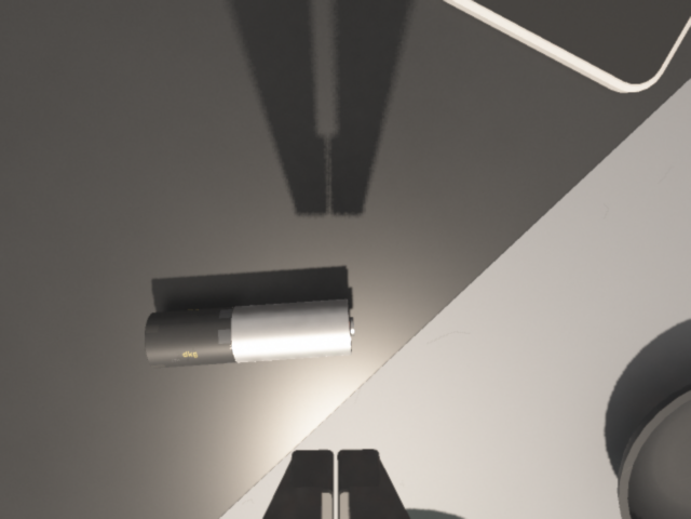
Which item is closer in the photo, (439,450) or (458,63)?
(458,63)

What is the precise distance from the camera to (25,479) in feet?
0.70

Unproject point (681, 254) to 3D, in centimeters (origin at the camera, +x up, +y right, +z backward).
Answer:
(0.2, 11.3, -19.6)

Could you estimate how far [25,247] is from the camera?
0.631 ft

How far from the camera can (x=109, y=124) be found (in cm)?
18.3

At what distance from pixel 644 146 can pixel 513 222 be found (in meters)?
0.05

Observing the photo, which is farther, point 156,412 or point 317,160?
point 156,412

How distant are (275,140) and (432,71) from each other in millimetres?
53

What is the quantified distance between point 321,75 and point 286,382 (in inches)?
4.12

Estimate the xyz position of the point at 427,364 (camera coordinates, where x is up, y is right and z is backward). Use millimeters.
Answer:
(-37, 29, -204)

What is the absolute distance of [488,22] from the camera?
0.17 m

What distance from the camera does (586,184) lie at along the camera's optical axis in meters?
0.19

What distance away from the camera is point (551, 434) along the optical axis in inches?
8.33

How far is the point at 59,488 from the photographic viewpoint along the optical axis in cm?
21.5

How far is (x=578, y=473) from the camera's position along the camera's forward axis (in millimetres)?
216

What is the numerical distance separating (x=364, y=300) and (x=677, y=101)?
0.12m
